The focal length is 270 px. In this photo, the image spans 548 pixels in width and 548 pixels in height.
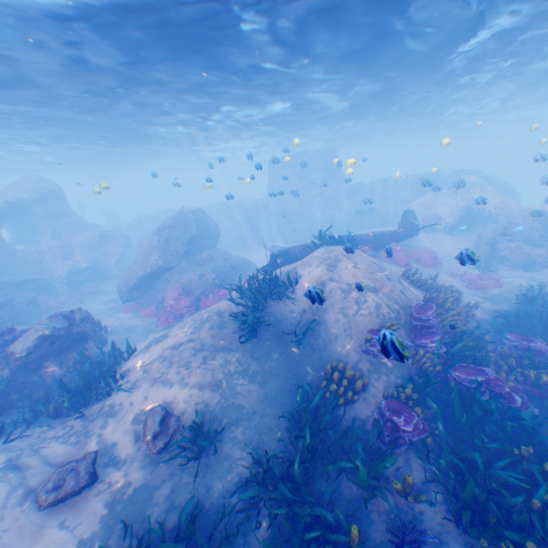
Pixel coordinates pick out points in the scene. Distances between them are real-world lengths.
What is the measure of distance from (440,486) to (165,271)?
56.2 ft

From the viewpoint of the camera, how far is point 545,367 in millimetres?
8406

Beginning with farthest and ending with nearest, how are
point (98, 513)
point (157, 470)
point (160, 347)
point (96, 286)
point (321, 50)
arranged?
1. point (96, 286)
2. point (321, 50)
3. point (160, 347)
4. point (157, 470)
5. point (98, 513)

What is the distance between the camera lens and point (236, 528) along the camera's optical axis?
5.34m

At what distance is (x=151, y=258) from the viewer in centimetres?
1805

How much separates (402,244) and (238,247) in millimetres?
19761

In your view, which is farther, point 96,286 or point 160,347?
point 96,286

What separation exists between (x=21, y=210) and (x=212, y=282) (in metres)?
21.1

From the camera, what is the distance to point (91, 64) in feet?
40.5

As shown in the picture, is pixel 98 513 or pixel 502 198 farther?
pixel 502 198

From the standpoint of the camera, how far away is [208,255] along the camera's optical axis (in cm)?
1970

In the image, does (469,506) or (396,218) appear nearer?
(469,506)

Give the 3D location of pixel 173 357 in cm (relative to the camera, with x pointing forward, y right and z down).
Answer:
(891, -327, 272)

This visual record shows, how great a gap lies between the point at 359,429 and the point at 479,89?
2896 centimetres

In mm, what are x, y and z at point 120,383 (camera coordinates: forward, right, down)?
(9016, -5057, 3592)

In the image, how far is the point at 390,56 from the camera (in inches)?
585

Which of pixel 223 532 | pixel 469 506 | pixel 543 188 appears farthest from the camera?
pixel 543 188

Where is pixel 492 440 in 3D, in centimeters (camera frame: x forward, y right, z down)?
(667, 533, 406)

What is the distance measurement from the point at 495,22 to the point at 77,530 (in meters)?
23.0

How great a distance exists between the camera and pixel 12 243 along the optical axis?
25594 mm

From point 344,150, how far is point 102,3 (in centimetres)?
4934

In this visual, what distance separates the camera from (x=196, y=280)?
16094 millimetres

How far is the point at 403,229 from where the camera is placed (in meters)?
17.8
